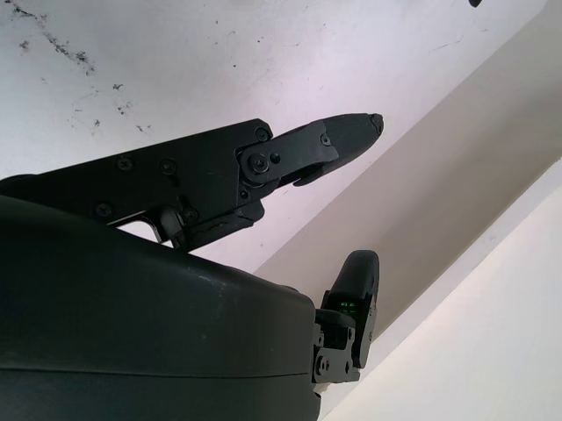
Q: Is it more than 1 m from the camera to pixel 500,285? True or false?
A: False
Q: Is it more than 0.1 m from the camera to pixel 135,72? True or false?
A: True
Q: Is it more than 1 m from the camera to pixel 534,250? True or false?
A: False
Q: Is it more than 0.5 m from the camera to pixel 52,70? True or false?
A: False
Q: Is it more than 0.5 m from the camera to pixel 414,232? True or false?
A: True
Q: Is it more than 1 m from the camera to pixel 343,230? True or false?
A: False
